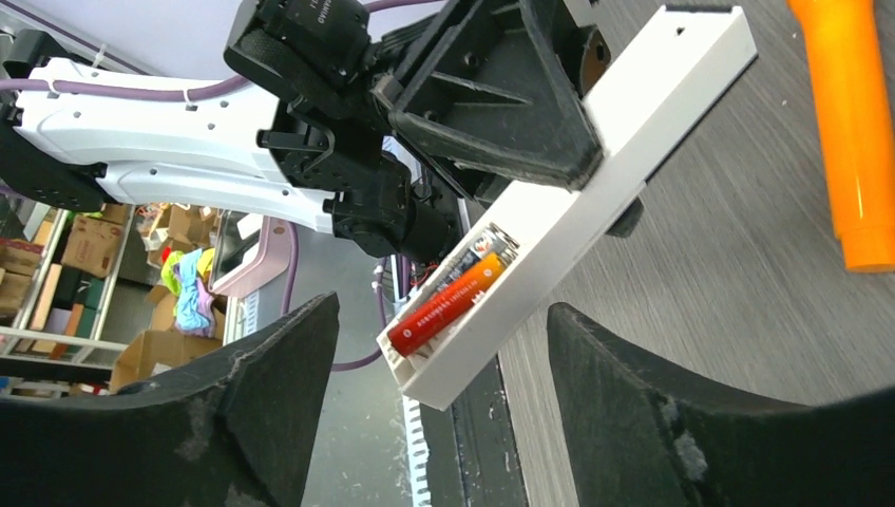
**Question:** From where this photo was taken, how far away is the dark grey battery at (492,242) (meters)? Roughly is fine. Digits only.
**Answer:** 0.15

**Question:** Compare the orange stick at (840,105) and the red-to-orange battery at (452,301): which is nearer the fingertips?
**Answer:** red-to-orange battery

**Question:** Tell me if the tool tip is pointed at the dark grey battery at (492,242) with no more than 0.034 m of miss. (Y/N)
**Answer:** Y

